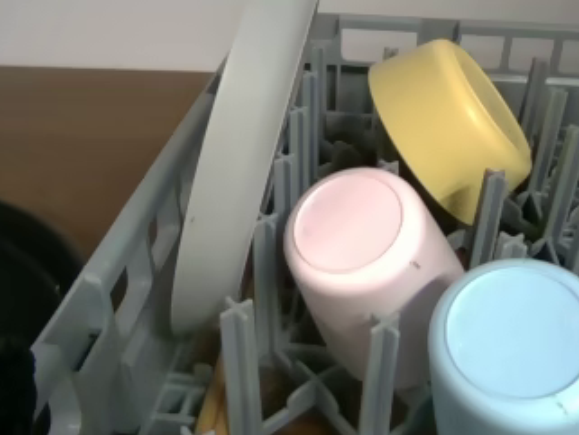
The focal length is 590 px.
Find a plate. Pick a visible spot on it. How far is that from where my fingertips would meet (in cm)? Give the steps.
Where the fingertips would meet: at (310, 370), depth: about 9.5 cm
Plate: at (246, 138), depth: about 21.0 cm
Ahead = object depth - fingertip depth = 21.0 - 9.5 = 11.5 cm
Right of the fingertips: about -2.3 cm
Down from the fingertips: about -4.1 cm
Total distance = sqrt(ahead^2 + right^2 + down^2) = sqrt(11.5^2 + (-2.3)^2 + (-4.1)^2) = 12.4 cm
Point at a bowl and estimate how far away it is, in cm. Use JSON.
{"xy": [451, 120], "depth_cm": 32.8}
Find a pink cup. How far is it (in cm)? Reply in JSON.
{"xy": [363, 249], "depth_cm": 22.0}
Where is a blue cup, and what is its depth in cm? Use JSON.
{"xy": [514, 347], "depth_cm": 18.3}
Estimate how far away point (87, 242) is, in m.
0.40
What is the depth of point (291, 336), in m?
0.30
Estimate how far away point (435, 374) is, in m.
0.19
